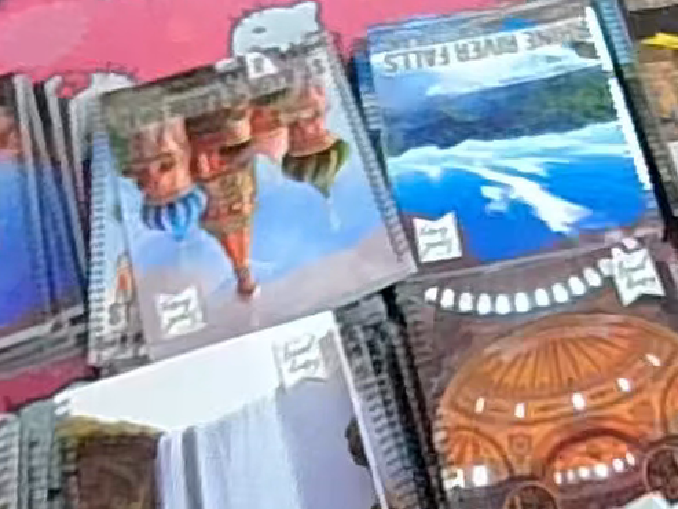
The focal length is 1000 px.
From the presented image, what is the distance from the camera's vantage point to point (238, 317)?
561 millimetres

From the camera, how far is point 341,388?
525 mm

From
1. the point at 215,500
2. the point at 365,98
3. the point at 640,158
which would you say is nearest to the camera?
the point at 215,500

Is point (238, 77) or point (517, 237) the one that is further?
point (238, 77)

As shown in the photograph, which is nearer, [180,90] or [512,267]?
[512,267]

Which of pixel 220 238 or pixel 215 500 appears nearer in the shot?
pixel 215 500

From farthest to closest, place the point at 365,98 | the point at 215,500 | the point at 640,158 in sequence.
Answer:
the point at 365,98
the point at 640,158
the point at 215,500

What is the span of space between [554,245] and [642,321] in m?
0.068

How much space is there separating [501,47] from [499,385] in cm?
23.6

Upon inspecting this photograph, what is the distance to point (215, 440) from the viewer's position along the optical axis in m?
0.523

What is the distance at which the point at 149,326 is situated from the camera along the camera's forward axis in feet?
1.867

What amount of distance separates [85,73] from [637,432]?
18.11 inches

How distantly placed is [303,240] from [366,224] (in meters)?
0.036

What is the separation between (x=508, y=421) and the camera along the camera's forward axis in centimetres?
49.6

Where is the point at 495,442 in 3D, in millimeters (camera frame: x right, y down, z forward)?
(78, 94, 491)

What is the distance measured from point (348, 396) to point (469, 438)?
0.068 m

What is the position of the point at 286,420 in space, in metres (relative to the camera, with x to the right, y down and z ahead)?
(-0.025, 0.084, 0.521)

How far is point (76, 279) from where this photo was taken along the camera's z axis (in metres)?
0.602

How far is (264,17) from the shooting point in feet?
2.437

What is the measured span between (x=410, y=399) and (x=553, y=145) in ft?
0.591

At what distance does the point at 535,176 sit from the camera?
1.887 ft

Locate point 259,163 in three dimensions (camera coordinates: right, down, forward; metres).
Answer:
(-0.045, -0.054, 0.614)

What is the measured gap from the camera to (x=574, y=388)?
1.635ft
